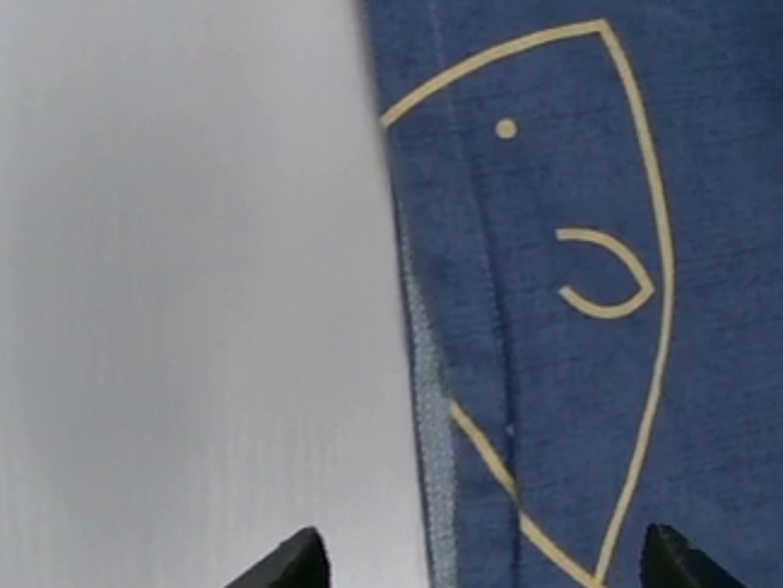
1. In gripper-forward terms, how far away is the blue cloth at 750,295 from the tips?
15.4 cm
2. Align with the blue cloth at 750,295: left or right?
Right
